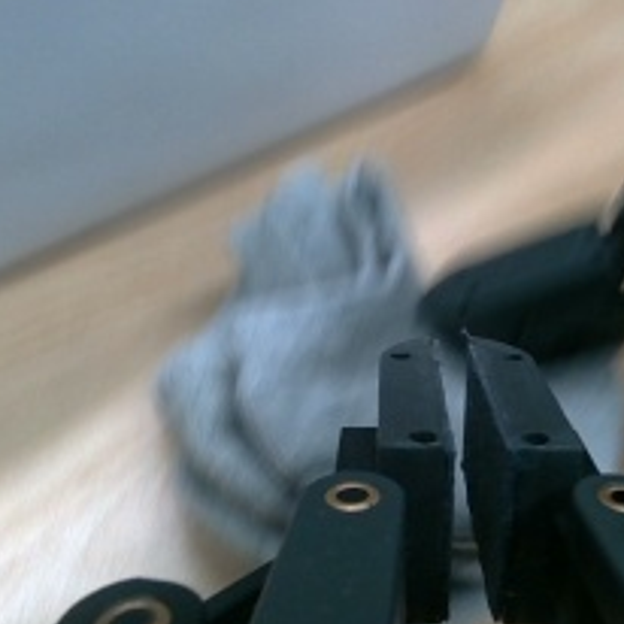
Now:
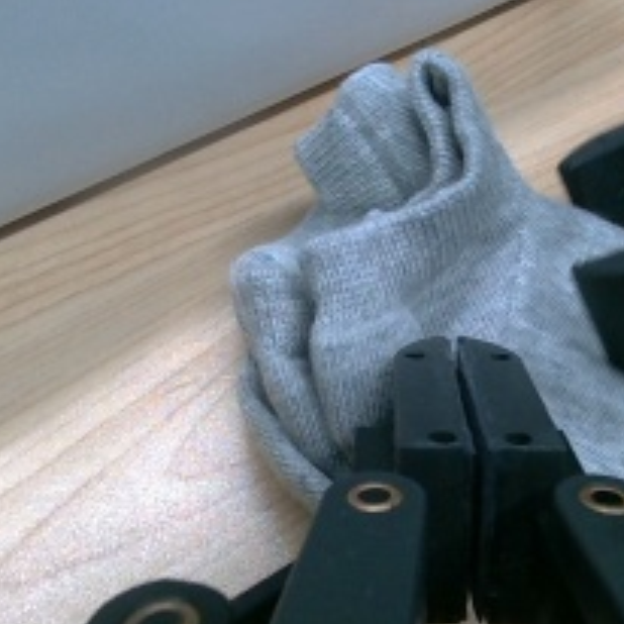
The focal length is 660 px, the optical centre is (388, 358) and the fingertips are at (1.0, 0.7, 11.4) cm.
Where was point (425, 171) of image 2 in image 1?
[350, 268]
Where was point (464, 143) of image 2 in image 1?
[388, 248]
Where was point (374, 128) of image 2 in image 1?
[303, 232]
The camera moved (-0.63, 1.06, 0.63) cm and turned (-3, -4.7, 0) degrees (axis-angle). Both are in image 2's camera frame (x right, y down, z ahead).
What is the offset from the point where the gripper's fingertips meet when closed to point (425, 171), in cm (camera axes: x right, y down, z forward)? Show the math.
Same point in image 1: (350, 268)
Lens distortion: small
With the camera's turn undone = (350, 268) rotated by (3, 4.7, 0) degrees = (404, 233)
Parallax in y = 233 - 171 = 62 px
Pixels from centre = 233 - 358 = -125 px
Depth = (focal length * move down - pixels from centre * move ahead) / parallax = (660 * 1.06 - (-125) * 0.63) / 62 = (699.6 - (-78.75)) / 62 = 778.35 / 62 = 12.6 cm
Right of the camera = (x - centre x) * depth / focal length = (425 - 388) * 12.6 / 660 = 0.7 cm
Down from the camera = (y - centre y) * depth / focal length = (171 - 358) * 12.6 / 660 = -3.6 cm
From the fingertips = (right, down, depth) - fingertips = (0.7, -3.6, 12.6) - (1.0, 0.7, 11.4) = (-0.3, -4.3, 1.2) cm
Would closing now pinch that exact spot? no
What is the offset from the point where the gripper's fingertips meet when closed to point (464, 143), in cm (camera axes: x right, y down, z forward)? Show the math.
Same point in image 1: (388, 248)
Lens distortion: small
With the camera's turn undone = (388, 248) rotated by (3, 4.7, 0) degrees = (443, 212)
Parallax in y = 212 - 143 = 69 px
Pixels from centre = 212 - 358 = -146 px
Depth = (focal length * move down - pixels from centre * move ahead) / parallax = (660 * 1.06 - (-146) * 0.63) / 69 = (699.6 - (-91.98)) / 69 = 791.58 / 69 = 11.5 cm
Right of the camera = (x - centre x) * depth / focal length = (464 - 388) * 11.5 / 660 = 1.3 cm
Down from the camera = (y - centre y) * depth / focal length = (143 - 358) * 11.5 / 660 = -3.7 cm
From the fingertips = (right, down, depth) - fingertips = (1.3, -3.7, 11.5) - (1.0, 0.7, 11.4) = (0.3, -4.4, 0.1) cm
Would closing now pinch that exact spot? no
